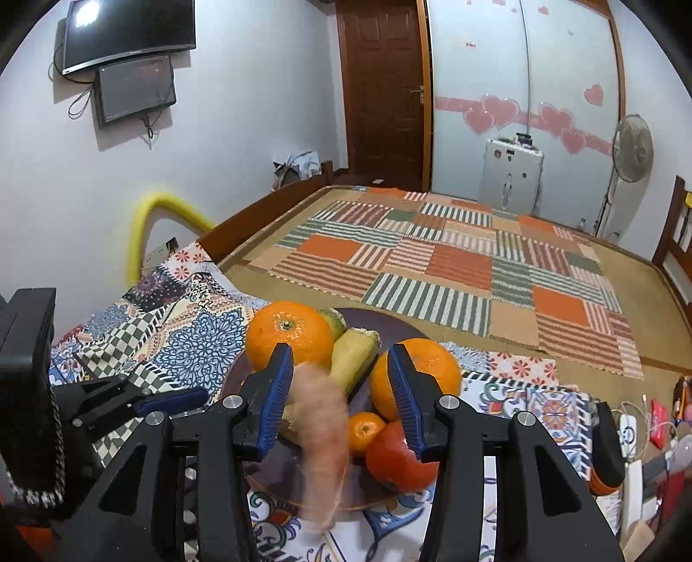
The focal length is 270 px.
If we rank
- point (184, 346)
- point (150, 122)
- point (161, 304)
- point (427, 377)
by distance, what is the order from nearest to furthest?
1. point (427, 377)
2. point (184, 346)
3. point (161, 304)
4. point (150, 122)

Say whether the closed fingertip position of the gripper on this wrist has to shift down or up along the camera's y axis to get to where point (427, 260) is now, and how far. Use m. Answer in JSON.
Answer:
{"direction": "up", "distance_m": 0.109}

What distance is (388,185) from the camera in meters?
2.523

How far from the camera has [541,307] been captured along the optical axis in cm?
52.5

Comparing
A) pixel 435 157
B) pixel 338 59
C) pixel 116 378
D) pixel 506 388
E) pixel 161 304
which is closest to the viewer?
pixel 116 378

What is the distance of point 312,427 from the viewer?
5.51 inches

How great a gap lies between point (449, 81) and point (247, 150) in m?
1.466

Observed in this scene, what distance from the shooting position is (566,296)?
1.771 ft

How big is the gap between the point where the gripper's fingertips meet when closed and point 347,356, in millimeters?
80

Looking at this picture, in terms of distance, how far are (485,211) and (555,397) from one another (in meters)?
0.989

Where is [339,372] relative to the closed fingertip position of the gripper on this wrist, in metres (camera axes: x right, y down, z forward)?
(0.000, 0.028, 0.066)

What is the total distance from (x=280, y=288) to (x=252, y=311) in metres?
0.346

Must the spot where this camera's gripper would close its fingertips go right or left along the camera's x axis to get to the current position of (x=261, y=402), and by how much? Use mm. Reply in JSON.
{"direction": "left", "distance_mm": 26}

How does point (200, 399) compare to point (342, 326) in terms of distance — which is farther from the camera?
point (342, 326)

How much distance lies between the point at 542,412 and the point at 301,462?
0.714 ft

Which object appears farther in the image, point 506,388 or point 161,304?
point 161,304

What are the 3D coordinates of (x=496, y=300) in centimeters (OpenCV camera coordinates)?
(38.0, 3.1, 56.3)

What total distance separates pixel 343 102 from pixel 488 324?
2.608 meters

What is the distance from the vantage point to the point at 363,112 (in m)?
2.231

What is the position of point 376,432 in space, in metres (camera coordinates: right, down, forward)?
(0.025, 0.097, 0.159)

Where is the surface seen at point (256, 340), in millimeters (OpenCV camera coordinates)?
(-54, 35, 170)

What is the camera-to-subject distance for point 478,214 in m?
0.951

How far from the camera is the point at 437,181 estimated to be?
182.2 cm

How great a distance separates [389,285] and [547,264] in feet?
1.799

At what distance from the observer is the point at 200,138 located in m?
1.152

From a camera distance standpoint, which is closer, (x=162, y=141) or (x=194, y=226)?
(x=162, y=141)

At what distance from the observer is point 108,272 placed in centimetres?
87.0
